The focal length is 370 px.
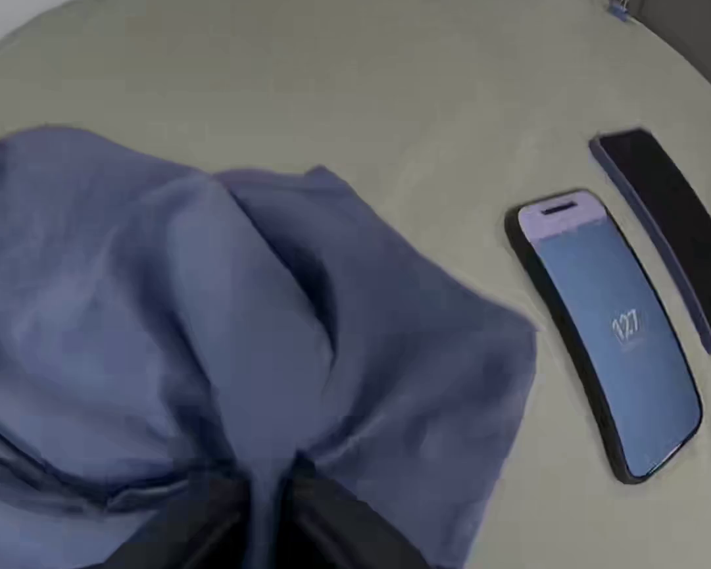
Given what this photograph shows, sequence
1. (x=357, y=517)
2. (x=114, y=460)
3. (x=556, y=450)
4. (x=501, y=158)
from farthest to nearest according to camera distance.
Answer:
1. (x=501, y=158)
2. (x=556, y=450)
3. (x=114, y=460)
4. (x=357, y=517)

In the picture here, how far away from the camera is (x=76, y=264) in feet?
0.49

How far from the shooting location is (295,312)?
0.14 m

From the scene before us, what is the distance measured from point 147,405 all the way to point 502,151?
235 mm

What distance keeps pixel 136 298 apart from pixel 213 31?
0.30 m

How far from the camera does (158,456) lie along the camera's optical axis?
12.4cm

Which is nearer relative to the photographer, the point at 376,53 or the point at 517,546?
the point at 517,546

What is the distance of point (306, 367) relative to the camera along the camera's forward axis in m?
0.13

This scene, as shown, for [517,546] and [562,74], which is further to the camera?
[562,74]

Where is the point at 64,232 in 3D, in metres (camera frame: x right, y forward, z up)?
(-0.154, 0.157, 0.030)

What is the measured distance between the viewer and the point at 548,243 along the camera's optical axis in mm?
183

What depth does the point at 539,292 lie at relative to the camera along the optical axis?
0.17m

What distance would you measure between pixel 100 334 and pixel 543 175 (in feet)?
0.84

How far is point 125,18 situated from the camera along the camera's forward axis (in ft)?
1.17

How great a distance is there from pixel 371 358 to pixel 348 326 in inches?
0.60

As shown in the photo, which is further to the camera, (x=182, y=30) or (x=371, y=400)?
(x=182, y=30)

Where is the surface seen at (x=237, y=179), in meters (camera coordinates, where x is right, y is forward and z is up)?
(-0.062, 0.188, 0.057)

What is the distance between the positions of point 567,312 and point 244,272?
0.498ft

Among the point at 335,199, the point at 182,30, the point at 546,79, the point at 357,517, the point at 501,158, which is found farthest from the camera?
the point at 182,30

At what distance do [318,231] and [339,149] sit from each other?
70 millimetres

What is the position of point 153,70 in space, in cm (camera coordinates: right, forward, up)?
(-16.8, 26.1, 19.4)

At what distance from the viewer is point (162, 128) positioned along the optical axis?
0.22 metres

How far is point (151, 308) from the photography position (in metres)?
0.14
